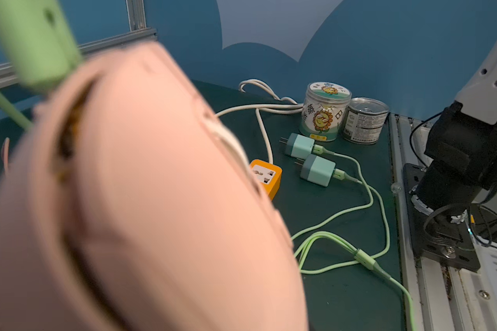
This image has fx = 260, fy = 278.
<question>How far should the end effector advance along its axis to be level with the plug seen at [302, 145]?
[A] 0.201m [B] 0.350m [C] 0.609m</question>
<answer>[B] 0.350m</answer>
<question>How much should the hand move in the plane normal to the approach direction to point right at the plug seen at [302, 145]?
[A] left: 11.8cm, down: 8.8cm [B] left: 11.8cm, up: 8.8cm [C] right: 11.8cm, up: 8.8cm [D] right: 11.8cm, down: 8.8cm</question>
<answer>[D] right: 11.8cm, down: 8.8cm</answer>
